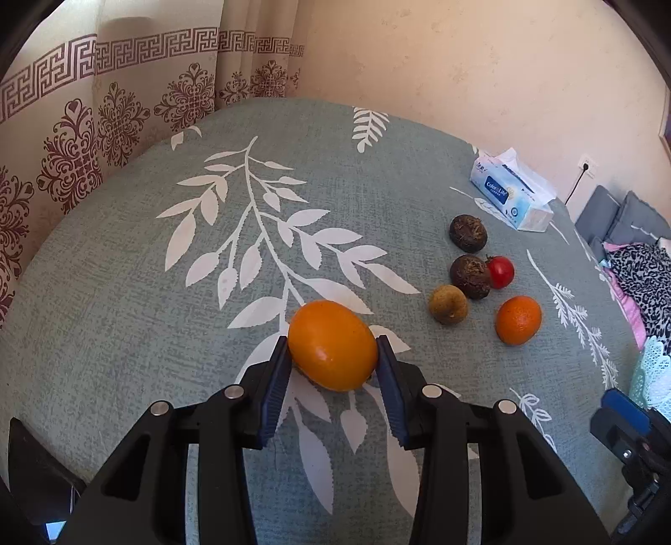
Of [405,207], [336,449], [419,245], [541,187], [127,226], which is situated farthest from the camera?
[541,187]

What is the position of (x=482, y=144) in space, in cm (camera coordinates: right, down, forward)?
(66.5, -58.8, 89.9)

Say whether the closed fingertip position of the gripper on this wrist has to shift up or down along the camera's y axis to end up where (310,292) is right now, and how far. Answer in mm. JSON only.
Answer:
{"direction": "up", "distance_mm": 25}

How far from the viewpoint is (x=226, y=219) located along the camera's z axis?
18.6 centimetres

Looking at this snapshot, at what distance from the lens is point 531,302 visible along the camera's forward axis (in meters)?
0.15

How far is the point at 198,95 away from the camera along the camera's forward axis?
0.33m

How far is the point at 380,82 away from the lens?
2.593 feet

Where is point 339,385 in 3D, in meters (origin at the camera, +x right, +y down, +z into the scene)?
(0.003, 0.047, 0.104)

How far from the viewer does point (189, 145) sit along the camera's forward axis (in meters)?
0.25

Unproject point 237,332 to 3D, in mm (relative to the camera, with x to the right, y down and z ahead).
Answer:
(-53, 31, 134)

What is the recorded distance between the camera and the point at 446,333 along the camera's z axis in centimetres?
16.1

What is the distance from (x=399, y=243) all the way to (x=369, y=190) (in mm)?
77

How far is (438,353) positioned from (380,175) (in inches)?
8.41

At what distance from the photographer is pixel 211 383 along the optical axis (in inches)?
4.44

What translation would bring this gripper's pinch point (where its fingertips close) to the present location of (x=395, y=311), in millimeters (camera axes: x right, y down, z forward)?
(41, -12, 34)

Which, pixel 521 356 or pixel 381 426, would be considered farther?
pixel 521 356

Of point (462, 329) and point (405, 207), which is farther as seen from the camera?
point (405, 207)

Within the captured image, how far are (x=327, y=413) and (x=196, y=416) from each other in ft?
0.22

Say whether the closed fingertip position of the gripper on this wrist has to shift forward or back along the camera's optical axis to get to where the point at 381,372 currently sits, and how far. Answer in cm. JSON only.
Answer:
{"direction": "back", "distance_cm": 2.9}

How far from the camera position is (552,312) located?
195mm

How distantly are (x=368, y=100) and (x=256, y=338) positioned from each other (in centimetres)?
104.4

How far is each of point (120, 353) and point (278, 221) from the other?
0.488ft

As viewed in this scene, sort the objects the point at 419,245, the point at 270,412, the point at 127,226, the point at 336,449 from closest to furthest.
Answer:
the point at 270,412 < the point at 336,449 < the point at 127,226 < the point at 419,245

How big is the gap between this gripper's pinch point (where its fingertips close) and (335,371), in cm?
3.0

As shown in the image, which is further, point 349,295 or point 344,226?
point 344,226

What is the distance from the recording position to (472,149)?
1.324 ft

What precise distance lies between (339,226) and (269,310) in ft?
0.31
